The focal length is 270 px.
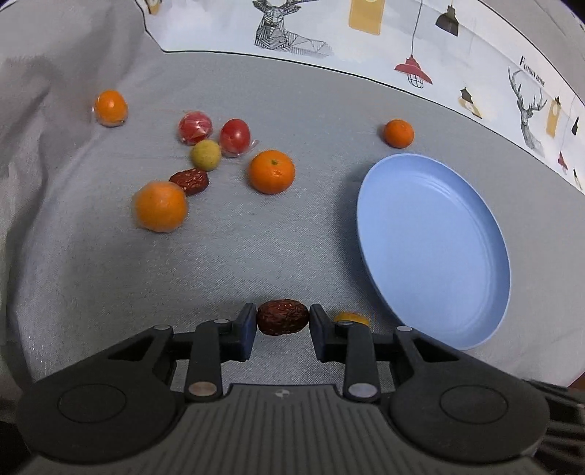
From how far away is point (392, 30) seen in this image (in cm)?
34.4

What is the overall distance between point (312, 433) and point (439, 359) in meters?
0.05

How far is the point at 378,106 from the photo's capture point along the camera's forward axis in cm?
31.9

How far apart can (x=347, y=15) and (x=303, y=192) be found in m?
0.37

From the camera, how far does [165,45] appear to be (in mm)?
289

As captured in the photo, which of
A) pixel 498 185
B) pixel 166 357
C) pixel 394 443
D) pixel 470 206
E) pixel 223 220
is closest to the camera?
pixel 394 443

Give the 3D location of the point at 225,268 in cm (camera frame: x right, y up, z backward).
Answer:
(-4.3, -1.7, -19.8)

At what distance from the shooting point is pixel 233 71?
0.29 metres

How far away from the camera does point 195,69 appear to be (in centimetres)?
28.4

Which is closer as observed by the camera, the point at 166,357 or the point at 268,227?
the point at 166,357

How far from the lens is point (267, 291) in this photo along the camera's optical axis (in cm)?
19.8

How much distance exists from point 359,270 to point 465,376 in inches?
6.45

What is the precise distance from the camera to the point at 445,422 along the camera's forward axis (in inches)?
1.69

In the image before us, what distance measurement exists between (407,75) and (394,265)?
1.185ft

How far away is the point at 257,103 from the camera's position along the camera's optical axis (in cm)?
27.6

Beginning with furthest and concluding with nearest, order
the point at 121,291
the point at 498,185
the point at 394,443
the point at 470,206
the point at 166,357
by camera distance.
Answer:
1. the point at 498,185
2. the point at 470,206
3. the point at 121,291
4. the point at 166,357
5. the point at 394,443

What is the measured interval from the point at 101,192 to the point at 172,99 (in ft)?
0.45

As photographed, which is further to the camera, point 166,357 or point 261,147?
point 261,147

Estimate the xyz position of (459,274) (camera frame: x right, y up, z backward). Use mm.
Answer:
(177, -30, -233)

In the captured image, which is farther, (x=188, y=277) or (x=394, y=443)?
(x=188, y=277)

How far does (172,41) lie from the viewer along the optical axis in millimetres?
296

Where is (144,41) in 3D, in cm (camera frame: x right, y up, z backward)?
(-18.8, 27.3, -25.1)

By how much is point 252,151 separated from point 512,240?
35.6 centimetres
